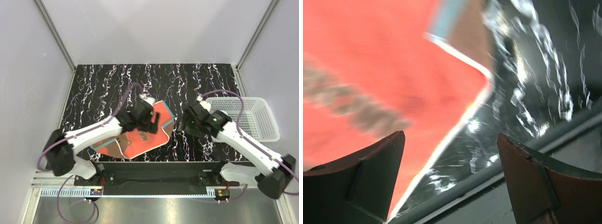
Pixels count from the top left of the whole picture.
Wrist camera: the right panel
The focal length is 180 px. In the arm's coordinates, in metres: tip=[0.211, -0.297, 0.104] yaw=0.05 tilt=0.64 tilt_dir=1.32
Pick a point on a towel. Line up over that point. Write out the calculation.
Towel: pixel (373, 70)
Going straight down, the gripper lands at: (436, 112)
Error right in the picture ~ -0.071 m
Error up in the picture ~ 0.051 m
Picture right, in the arm's axes = (cos(yaw), sin(yaw)) = (cos(0.05), sin(0.05)) = (0.999, 0.050)
Picture up, in the arm's axes = (-sin(yaw), cos(yaw)) = (-0.050, 0.999)
Move = error right * picture right + error up * picture up = -0.071 * (0.999, 0.050) + 0.051 * (-0.050, 0.999) = (-0.073, 0.047) m
Goal = tip + move = (0.211, -0.297) + (-0.073, 0.047) = (0.138, -0.250) m
Distance to move = sqrt((-0.073)**2 + 0.047**2) = 0.087 m
Lined up before the move (within 0.02 m)? 0.087 >= 0.02, so no
